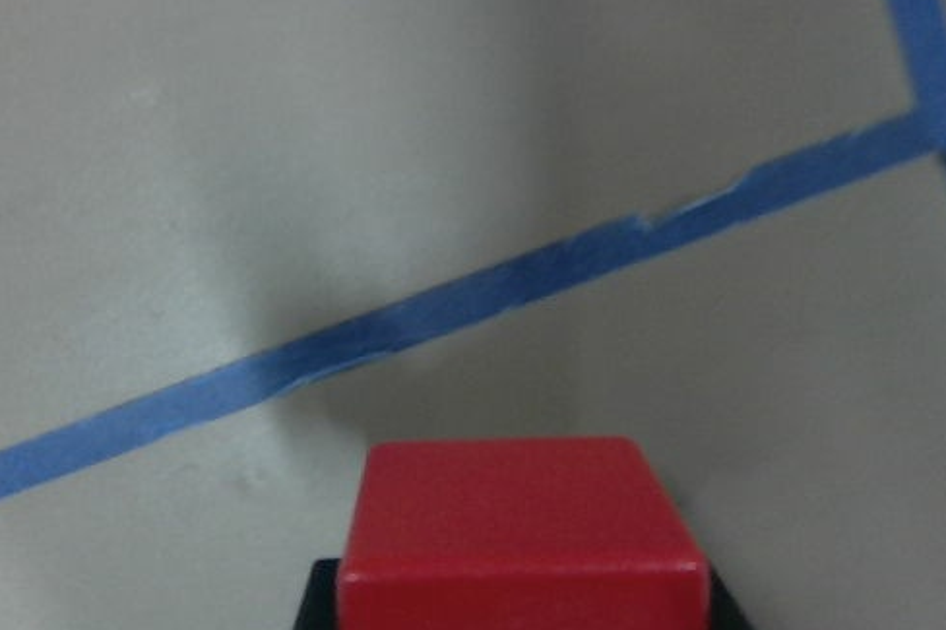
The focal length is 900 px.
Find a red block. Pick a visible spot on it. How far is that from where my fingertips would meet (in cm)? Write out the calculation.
Where the fingertips would meet: at (507, 605), depth ≈ 16.0 cm
Red block: at (524, 578), depth ≈ 11.9 cm
Ahead = object depth − fingertip depth = 11.9 − 16.0 = -4.1 cm
Right of the fingertips ≈ -0.1 cm
Down from the fingertips ≈ -1.8 cm
Distance = √(ahead² + right² + down²) = √((-4.1)² + (-0.1)² + (-1.8)²) = 4.5 cm
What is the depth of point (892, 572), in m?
0.19
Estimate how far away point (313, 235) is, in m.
0.18
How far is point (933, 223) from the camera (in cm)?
17.9
